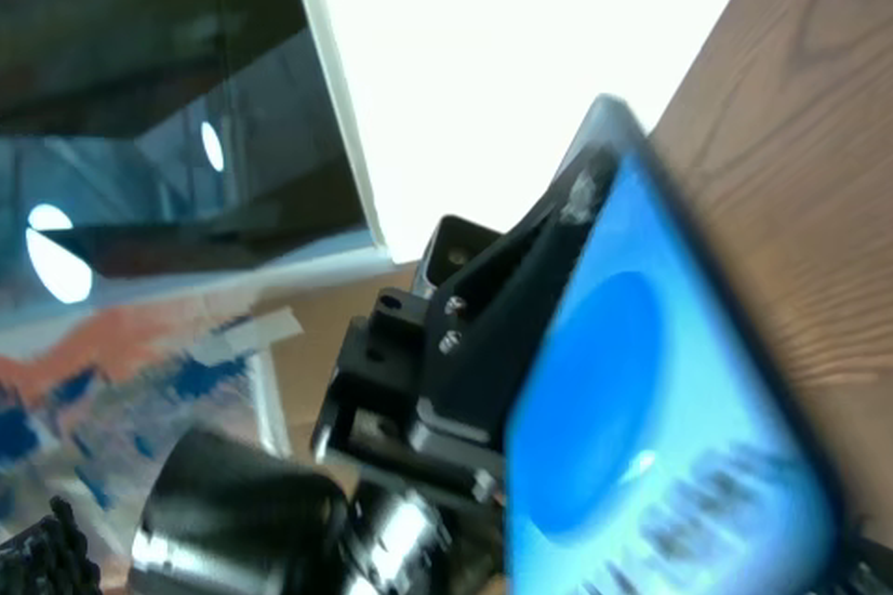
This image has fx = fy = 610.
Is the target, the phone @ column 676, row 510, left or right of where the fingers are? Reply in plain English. The answer is right.
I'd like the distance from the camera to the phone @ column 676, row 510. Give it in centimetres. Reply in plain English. The phone @ column 676, row 510 sits about 8.6 cm away.
